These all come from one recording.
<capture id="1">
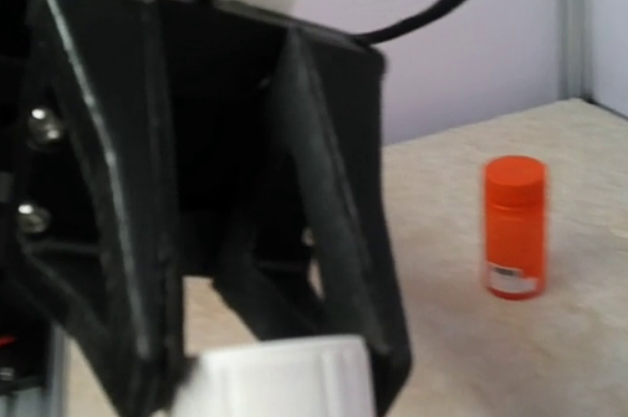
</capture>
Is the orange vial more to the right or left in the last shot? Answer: Right
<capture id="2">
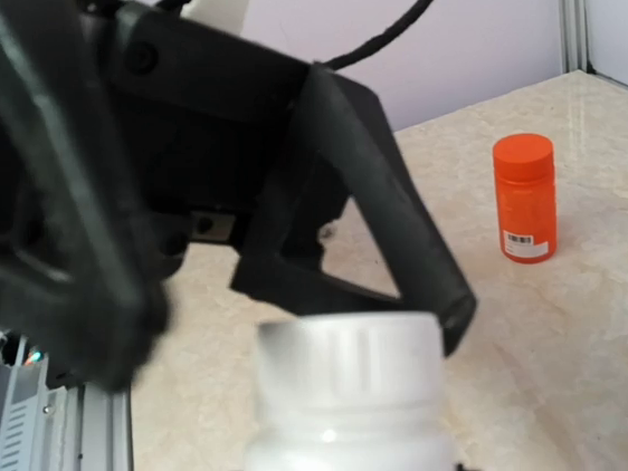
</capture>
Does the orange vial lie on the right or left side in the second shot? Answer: Right
